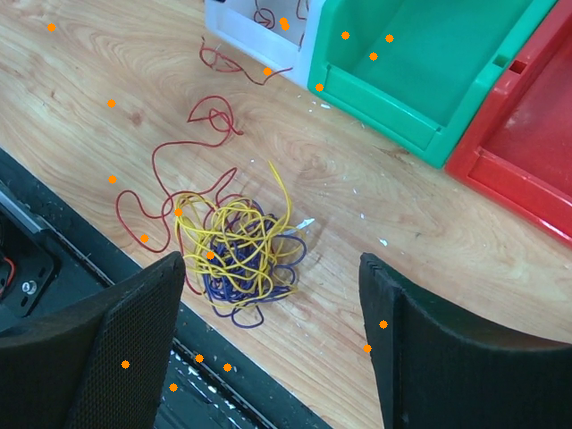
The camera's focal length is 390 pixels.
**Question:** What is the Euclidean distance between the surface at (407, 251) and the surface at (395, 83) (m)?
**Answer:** 0.135 meters

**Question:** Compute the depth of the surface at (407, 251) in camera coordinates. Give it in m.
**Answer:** 0.288 meters

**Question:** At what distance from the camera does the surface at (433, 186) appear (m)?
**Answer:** 0.289 meters

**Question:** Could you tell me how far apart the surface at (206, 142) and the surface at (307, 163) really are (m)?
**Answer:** 0.103 meters

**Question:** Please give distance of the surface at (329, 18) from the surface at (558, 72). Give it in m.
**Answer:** 0.171 meters

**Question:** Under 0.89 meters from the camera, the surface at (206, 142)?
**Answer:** Yes

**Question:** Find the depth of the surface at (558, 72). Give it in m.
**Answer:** 0.273 meters

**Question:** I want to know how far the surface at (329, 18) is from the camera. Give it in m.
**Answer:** 0.256 meters

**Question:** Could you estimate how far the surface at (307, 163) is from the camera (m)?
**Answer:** 0.326 meters

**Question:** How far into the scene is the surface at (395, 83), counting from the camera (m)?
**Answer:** 0.309 meters

